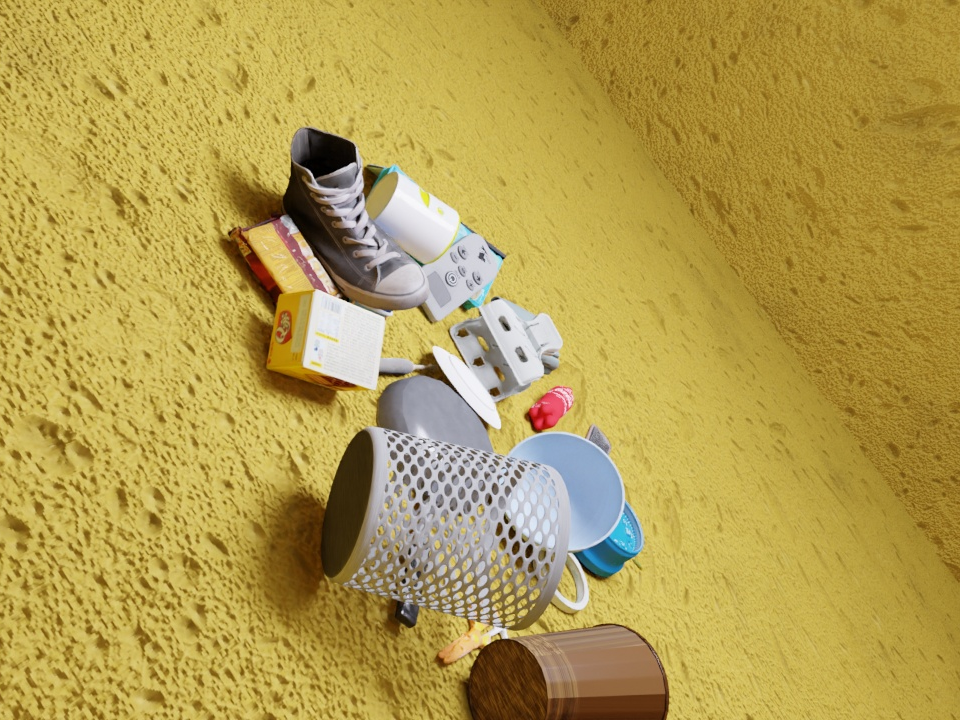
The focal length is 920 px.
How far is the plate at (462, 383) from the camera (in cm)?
117.4
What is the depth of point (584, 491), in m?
1.08
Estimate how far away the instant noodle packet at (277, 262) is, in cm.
102.9
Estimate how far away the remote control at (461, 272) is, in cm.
127.7
